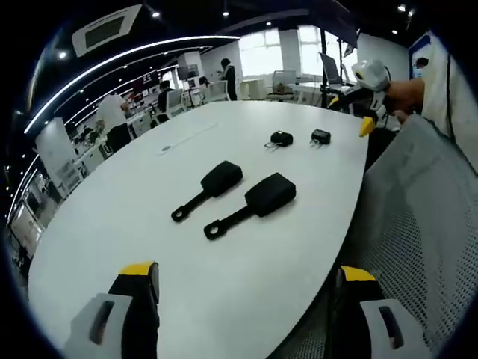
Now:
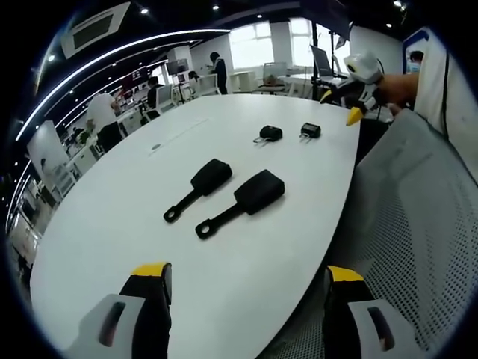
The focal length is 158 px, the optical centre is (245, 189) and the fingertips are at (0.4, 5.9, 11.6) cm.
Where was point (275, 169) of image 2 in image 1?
[286, 173]
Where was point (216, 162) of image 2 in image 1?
[228, 164]
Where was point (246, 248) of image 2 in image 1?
[255, 250]
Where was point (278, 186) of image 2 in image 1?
[289, 189]
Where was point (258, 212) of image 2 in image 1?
[268, 214]
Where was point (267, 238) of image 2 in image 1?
[277, 241]
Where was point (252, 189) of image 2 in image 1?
[263, 191]
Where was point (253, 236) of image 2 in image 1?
[263, 238]
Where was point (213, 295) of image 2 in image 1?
[218, 296]
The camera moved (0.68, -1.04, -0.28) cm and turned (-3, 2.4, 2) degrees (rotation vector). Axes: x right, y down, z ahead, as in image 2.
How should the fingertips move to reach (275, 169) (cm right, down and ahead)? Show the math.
Match in image 1: (286, 173)
Lens distortion: small
With the camera's turn undone = (286, 173) rotated by (3, -2.4, -2) degrees = (279, 163)
Shift in y = 163 − 169 = -6 px, too small to triangulate
Depth by eye ≈ 31.6 cm
Right of the camera = (x − centre x) × depth ÷ focal length = (275 − 245) × 31.6 ÷ 158 = 6.0 cm
Down from the camera = (y − centre y) × depth ÷ focal length = (169 − 189) × 31.6 ÷ 158 = -4.0 cm
Offset = (right, down, depth) − fingertips = (6.0, -4.0, 31.6) − (0.4, 5.9, 11.6) = (5.6, -9.9, 20.0) cm
Would the fingertips close on that exact spot? no
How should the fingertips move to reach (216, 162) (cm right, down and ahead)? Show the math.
Match in image 1: (228, 164)
Lens distortion: small
With the camera's turn undone = (228, 164) rotated by (3, -2.4, -2) degrees = (220, 156)
Shift in y = 156 − 162 = -6 px, too small to triangulate
Depth by eye ≈ 30.5 cm
Right of the camera = (x − centre x) × depth ÷ focal length = (216 − 245) × 30.5 ÷ 158 = -5.6 cm
Down from the camera = (y − centre y) × depth ÷ focal length = (162 − 189) × 30.5 ÷ 158 = -5.2 cm
Offset = (right, down, depth) − fingertips = (-5.6, -5.2, 30.5) − (0.4, 5.9, 11.6) = (-6.0, -11.1, 18.9) cm
Would the fingertips close on that exact spot? no
